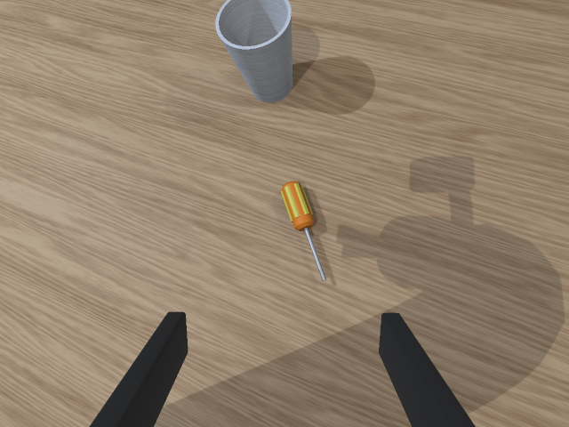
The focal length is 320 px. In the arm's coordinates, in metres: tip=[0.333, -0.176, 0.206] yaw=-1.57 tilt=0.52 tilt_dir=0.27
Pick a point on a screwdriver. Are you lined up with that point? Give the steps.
Screwdriver: pixel (300, 213)
Where the gripper would land: (318, 316)
Error right in the picture ≈ -0.013 m
Error up in the picture ≈ 0.090 m
Picture right, in the arm's axes = (cos(yaw), sin(yaw)) = (cos(-1.57), sin(-1.57)) = (0.001, -1.000)
Picture up, in the arm's axes = (-sin(yaw), cos(yaw)) = (1.000, 0.001)
Move = error right × picture right + error up × picture up = -0.013 × (0.001, -1.000) + 0.090 × (1.000, 0.001) = (0.090, 0.013) m
Target = tip + move = (0.333, -0.176) + (0.090, 0.013) = (0.423, -0.163) m
Distance to move = √(0.090² + 0.013²) = 0.091 m
Lined up (within 0.02 m)? 0.091 ≥ 0.02, so no
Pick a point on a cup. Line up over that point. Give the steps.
Cup: pixel (265, 58)
Where the gripper would land: (318, 316)
Error right in the picture ≈ -0.037 m
Error up in the picture ≈ 0.218 m
Picture right, in the arm's axes = (cos(yaw), sin(yaw)) = (cos(-1.57), sin(-1.57)) = (0.001, -1.000)
Picture up, in the arm's axes = (-sin(yaw), cos(yaw)) = (1.000, 0.001)
Move = error right × picture right + error up × picture up = -0.037 × (0.001, -1.000) + 0.218 × (1.000, 0.001) = (0.218, 0.037) m
Target = tip + move = (0.333, -0.176) + (0.218, 0.037) = (0.551, -0.139) m
Distance to move = √(0.218² + 0.037²) = 0.221 m
Lined up to begin with (within 0.02 m)? 0.221 ≥ 0.02, so no
